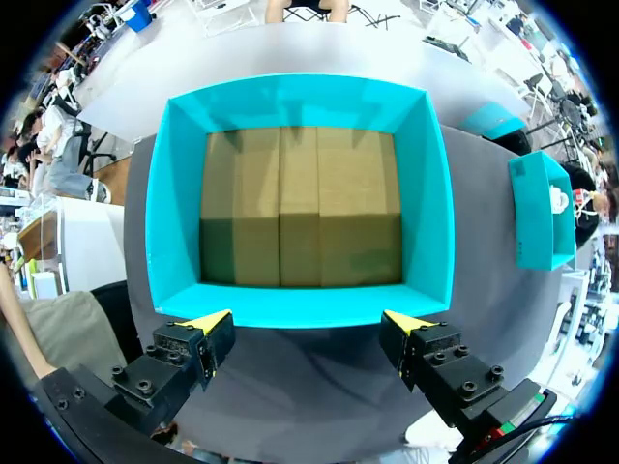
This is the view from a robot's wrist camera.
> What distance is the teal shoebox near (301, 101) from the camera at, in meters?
The depth is 0.257 meters.
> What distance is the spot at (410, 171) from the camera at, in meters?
The depth is 0.286 meters.
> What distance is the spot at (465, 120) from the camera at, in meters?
The depth is 0.879 meters.
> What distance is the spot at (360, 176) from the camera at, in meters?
The depth is 0.330 meters.
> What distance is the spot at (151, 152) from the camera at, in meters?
The depth is 0.334 meters.
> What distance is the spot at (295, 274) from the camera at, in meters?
The depth is 0.329 meters.
